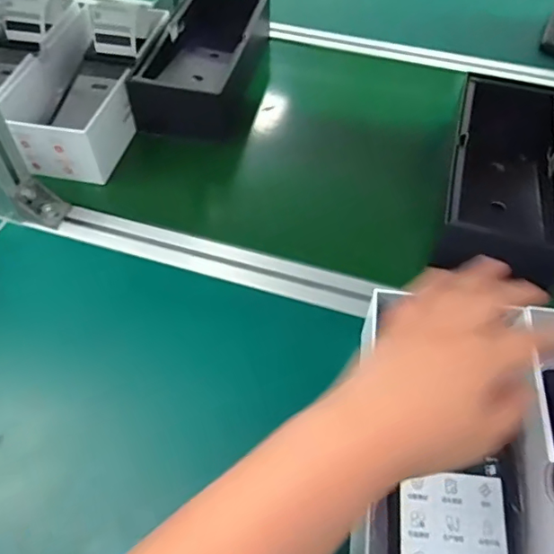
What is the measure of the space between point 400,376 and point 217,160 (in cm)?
46.4

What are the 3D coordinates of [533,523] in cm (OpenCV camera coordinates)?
(16.7, 16.0, 34.0)

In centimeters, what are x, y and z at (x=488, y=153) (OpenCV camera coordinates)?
(24.9, -14.5, 60.7)

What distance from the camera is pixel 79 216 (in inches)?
21.63

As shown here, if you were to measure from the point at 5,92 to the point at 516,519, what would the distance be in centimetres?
65.1

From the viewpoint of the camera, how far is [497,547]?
34.0 cm

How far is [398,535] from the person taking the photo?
34.4 cm

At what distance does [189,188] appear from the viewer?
0.710 meters

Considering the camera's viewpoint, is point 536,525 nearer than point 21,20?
Yes

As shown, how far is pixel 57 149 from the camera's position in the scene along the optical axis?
0.547m

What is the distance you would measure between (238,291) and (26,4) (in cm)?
48.4

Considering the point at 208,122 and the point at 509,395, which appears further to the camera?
the point at 208,122

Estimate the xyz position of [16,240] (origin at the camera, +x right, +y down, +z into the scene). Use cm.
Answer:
(-26.6, -3.8, 52.2)

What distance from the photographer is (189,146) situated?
65.4 cm

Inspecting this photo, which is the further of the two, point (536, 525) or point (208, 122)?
point (208, 122)

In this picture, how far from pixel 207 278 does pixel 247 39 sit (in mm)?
328

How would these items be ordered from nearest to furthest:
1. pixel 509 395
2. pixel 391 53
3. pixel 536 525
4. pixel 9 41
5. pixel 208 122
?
pixel 509 395, pixel 536 525, pixel 208 122, pixel 9 41, pixel 391 53

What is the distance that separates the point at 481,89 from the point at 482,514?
17.76 inches

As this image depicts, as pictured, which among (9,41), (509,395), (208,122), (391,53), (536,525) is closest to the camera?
(509,395)

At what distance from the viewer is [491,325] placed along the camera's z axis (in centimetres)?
29.2

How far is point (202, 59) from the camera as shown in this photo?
69.7 centimetres

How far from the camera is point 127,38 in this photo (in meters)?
0.632

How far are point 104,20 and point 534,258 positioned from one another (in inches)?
22.19
